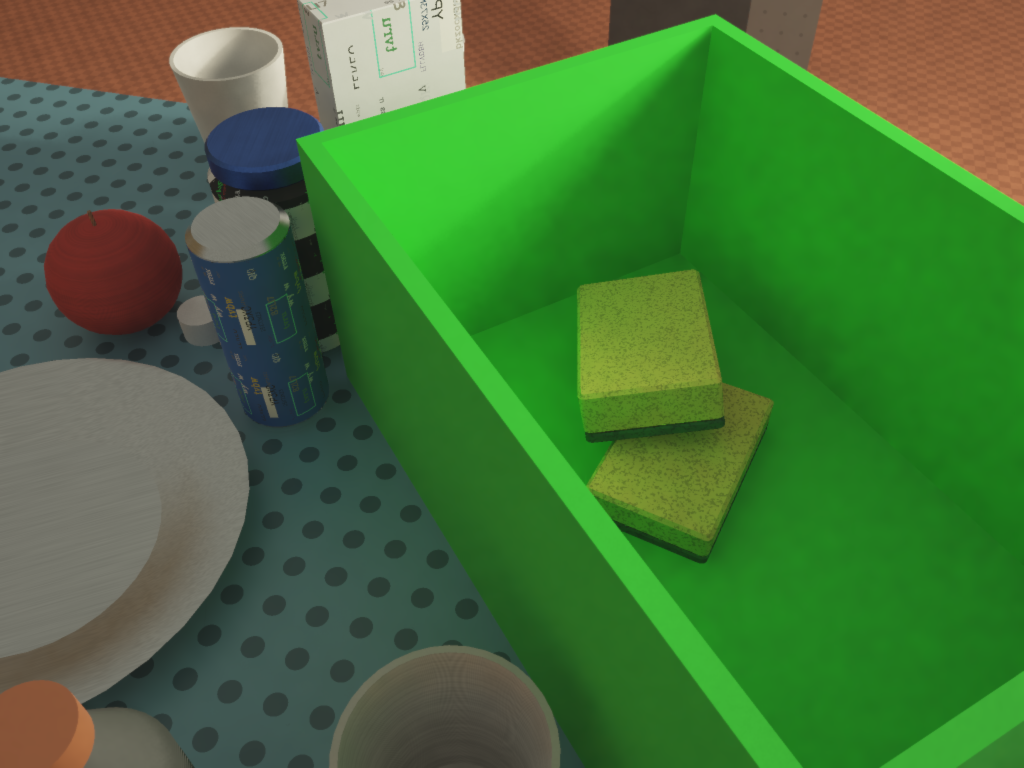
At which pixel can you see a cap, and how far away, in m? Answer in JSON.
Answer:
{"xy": [197, 322], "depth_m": 0.592}

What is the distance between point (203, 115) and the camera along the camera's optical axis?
0.659 metres

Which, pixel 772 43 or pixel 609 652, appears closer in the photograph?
pixel 609 652

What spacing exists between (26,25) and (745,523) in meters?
2.992

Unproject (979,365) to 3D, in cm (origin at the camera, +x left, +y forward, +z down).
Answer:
(-22.9, 45.3, -0.9)

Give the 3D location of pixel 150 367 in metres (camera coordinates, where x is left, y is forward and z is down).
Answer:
(0.220, 0.562, -0.010)

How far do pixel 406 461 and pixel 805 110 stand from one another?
287 mm

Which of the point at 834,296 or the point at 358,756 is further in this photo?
the point at 834,296

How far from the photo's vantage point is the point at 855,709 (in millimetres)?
426

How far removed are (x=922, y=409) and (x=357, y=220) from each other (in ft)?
1.034

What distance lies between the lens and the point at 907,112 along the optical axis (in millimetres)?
2334

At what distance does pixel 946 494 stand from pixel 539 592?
0.870 ft

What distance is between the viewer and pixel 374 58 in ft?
1.816

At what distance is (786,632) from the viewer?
453 mm

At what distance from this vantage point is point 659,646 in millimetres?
276

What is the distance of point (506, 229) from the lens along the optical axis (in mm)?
556

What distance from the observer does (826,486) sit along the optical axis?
513 mm

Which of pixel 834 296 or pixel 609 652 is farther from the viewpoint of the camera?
pixel 834 296

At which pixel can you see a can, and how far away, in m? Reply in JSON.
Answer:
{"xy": [260, 308], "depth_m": 0.482}
